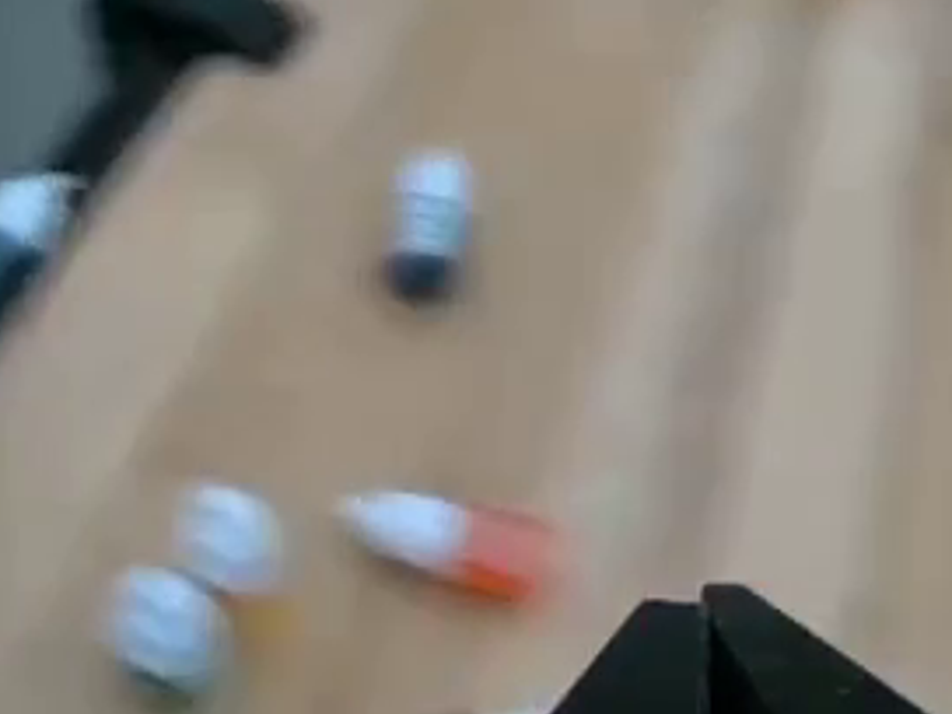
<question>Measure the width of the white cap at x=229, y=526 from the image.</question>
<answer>2.0 cm.</answer>
